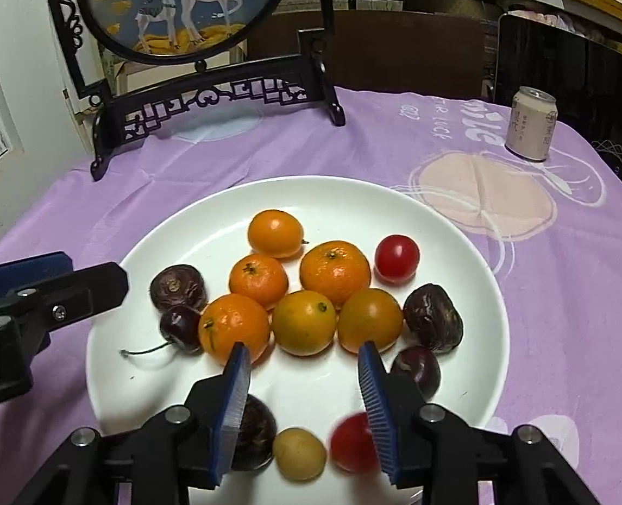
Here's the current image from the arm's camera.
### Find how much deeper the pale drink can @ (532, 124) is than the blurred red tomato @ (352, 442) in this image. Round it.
0.21m

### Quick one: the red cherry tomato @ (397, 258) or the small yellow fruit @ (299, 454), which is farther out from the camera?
The red cherry tomato

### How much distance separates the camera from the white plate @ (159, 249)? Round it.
0.24m

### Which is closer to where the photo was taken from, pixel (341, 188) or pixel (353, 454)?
Pixel (353, 454)

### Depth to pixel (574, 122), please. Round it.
1.63m

